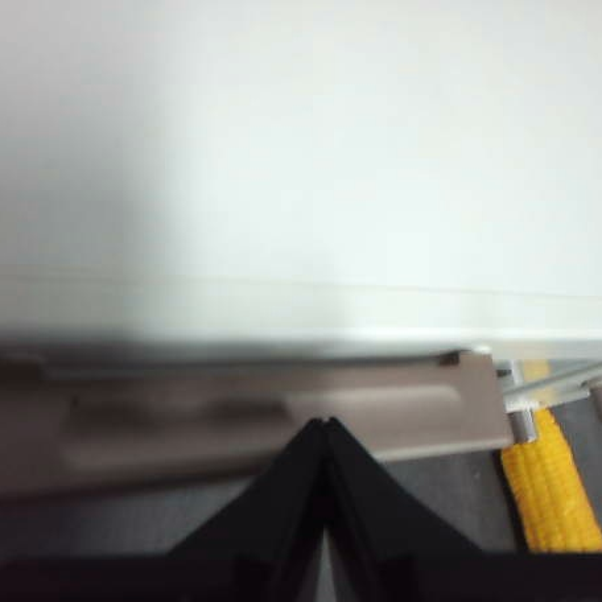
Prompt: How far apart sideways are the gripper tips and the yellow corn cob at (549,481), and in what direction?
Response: Approximately 14.2 cm to the right.

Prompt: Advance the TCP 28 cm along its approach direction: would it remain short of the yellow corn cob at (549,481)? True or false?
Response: False.

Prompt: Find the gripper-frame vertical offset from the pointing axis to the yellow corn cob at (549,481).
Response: A correction of 15.9 cm down.

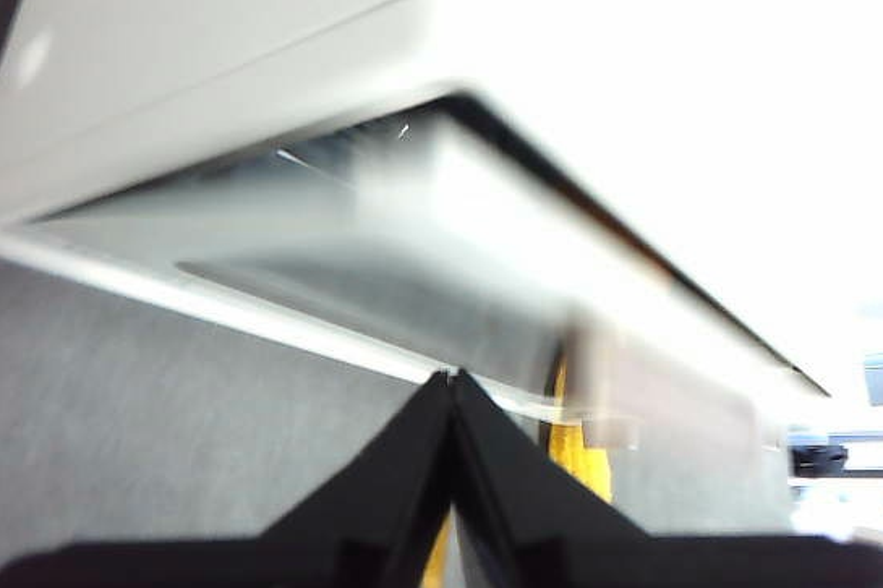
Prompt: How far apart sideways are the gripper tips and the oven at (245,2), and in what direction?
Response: Approximately 4.2 cm to the left.

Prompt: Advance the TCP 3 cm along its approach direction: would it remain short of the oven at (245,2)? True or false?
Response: True.

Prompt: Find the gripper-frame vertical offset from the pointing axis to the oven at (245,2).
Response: A correction of 6.5 cm up.

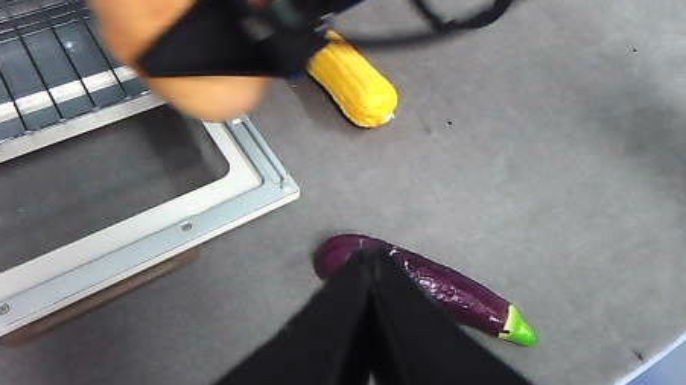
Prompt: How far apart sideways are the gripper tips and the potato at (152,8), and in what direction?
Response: Approximately 10.3 cm to the left.

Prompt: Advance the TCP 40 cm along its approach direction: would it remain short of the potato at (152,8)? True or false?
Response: False.

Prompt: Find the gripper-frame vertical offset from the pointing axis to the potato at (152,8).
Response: A correction of 1.1 cm up.

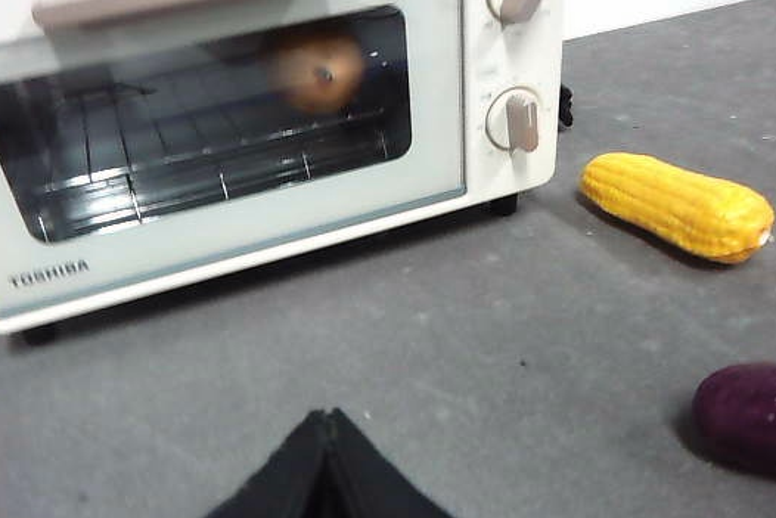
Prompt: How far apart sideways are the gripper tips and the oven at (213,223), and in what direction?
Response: Approximately 6.6 cm to the left.

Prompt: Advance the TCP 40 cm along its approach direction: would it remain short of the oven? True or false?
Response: False.

